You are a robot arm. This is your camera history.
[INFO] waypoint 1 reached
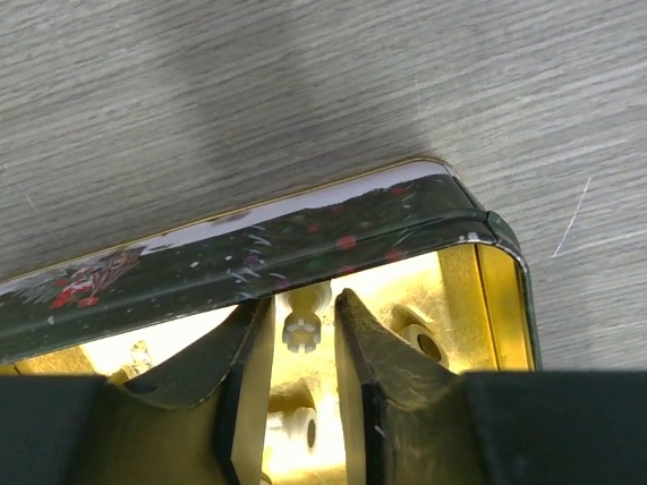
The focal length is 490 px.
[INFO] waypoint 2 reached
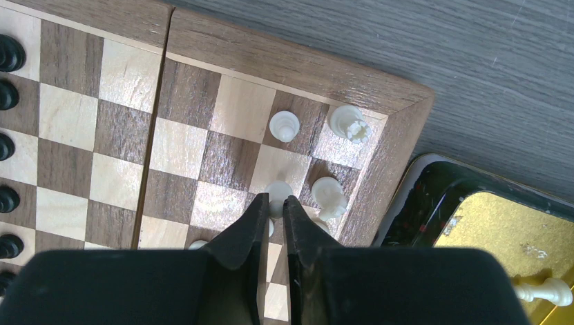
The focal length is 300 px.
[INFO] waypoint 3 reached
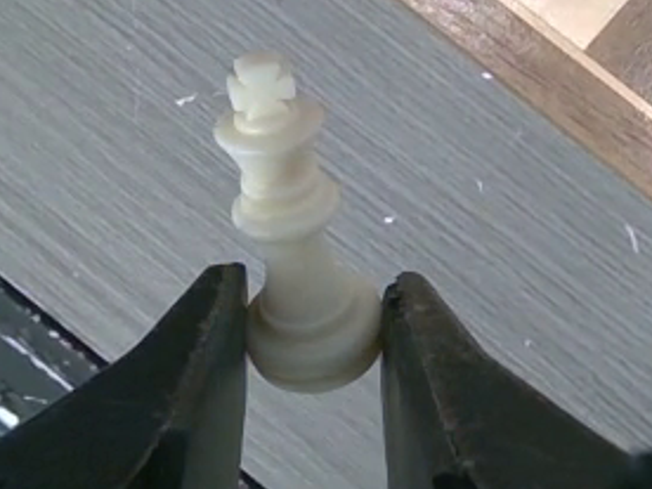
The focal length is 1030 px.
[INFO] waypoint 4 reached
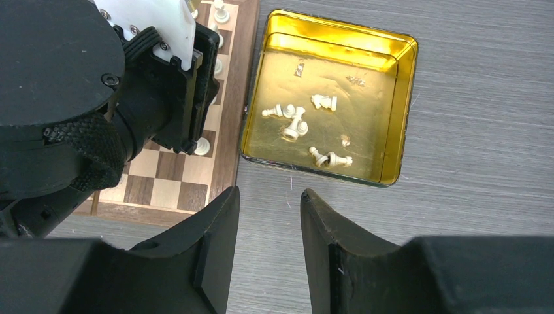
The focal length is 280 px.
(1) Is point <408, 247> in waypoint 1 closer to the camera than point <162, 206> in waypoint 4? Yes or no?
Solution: Yes
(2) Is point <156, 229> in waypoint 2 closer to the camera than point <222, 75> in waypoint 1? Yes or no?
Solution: No
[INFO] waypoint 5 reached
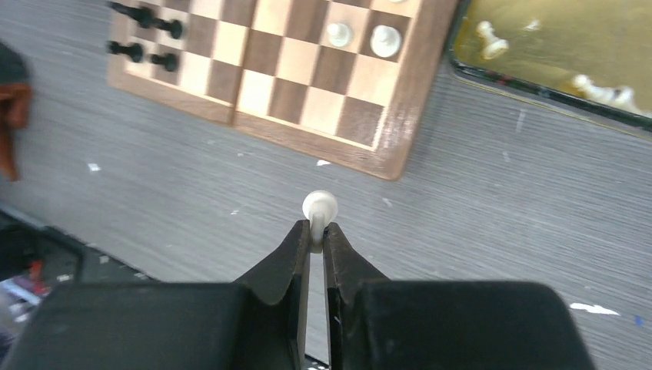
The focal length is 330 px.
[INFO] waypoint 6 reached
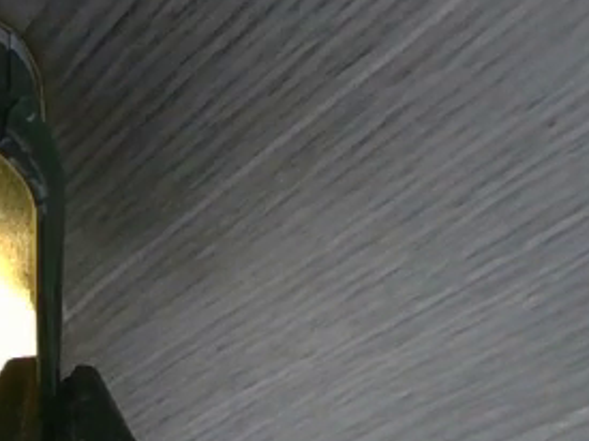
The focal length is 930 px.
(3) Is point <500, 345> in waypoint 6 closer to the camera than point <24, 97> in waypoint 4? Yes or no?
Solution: No
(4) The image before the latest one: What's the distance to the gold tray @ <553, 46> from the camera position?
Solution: 22.0 centimeters
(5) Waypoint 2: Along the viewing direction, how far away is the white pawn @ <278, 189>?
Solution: 16.5 centimeters
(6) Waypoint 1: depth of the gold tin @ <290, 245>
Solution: 11.7 centimeters
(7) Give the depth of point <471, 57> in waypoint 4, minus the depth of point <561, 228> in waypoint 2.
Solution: 14.3 centimeters
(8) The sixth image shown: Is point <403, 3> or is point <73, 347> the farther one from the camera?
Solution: Point <73, 347>
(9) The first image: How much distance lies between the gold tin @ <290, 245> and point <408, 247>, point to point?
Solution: 3.0 centimeters
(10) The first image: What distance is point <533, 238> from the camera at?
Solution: 15.8 centimeters
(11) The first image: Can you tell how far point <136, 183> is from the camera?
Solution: 15.1 centimeters
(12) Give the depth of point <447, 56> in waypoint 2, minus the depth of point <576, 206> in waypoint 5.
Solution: -5.7 centimeters
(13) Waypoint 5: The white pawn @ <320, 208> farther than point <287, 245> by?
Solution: 4.8 centimeters
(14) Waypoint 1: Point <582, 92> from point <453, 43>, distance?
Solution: 4.0 centimeters
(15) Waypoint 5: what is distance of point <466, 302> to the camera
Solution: 3.3 centimeters
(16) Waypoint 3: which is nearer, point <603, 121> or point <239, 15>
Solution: Point <603, 121>
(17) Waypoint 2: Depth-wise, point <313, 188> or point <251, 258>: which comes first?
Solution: Point <251, 258>
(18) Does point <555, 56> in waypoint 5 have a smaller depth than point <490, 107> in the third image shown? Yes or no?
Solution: Yes
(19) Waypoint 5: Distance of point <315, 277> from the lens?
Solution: 10.9 centimeters
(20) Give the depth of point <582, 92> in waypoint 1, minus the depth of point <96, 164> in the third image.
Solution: -22.6 centimeters
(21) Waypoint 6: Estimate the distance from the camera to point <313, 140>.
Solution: 14.8 centimeters
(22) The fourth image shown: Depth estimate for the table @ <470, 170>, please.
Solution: 34.8 centimeters
